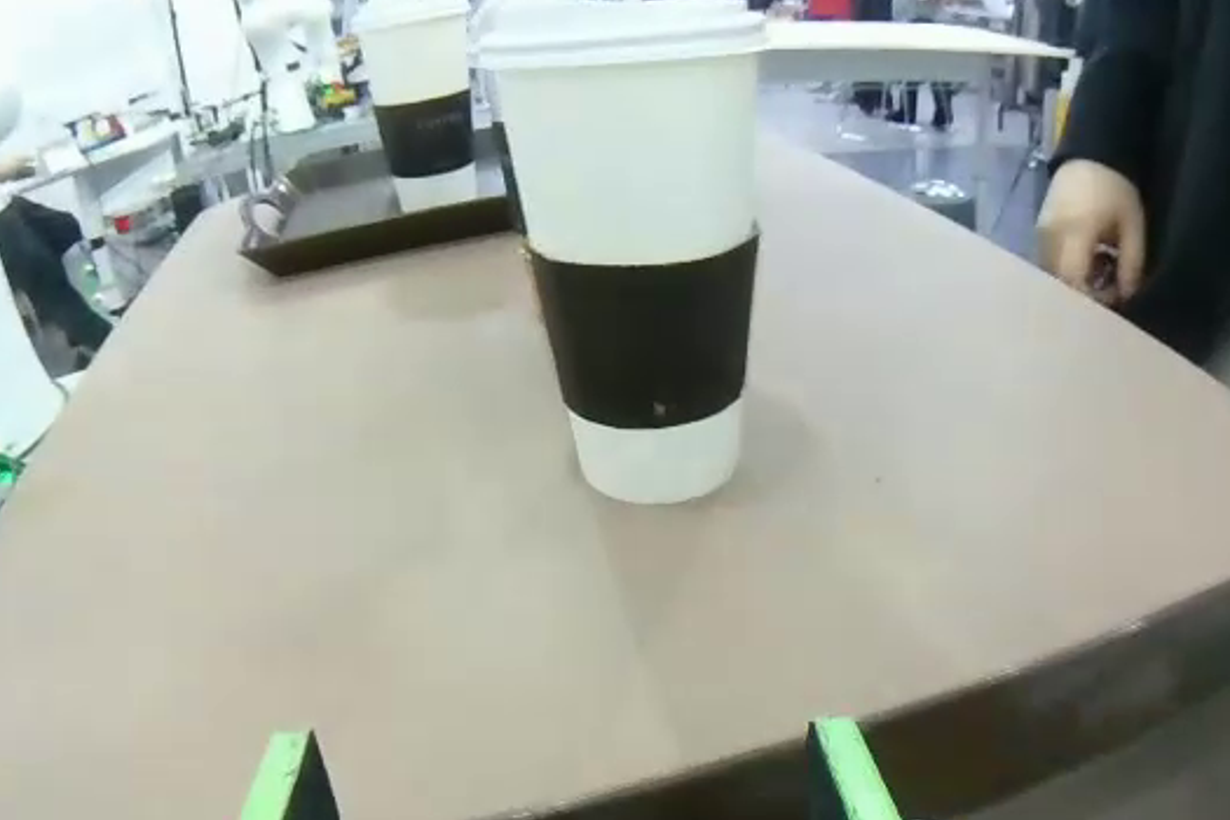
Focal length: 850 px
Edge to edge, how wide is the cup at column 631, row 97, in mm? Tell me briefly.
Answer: roughly 71mm
